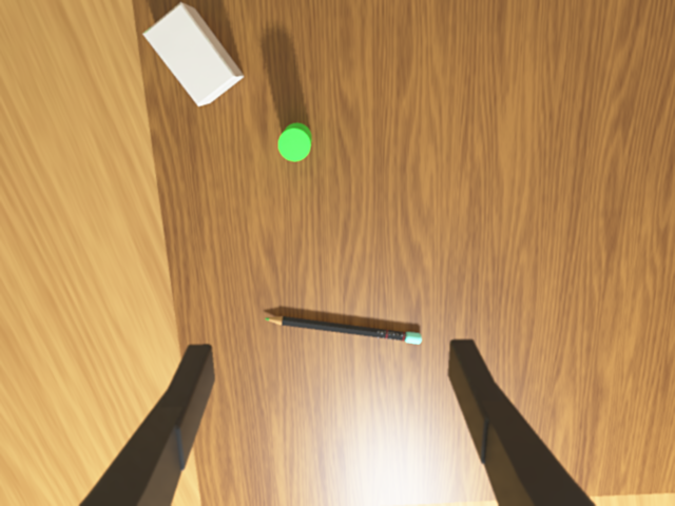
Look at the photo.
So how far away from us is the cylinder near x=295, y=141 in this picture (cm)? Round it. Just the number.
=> 34
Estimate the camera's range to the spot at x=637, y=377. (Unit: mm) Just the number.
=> 436
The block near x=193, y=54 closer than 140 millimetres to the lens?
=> no
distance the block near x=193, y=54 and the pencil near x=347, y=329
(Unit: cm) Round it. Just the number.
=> 21
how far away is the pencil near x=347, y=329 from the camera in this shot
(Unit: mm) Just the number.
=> 410
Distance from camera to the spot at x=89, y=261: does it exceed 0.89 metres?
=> no
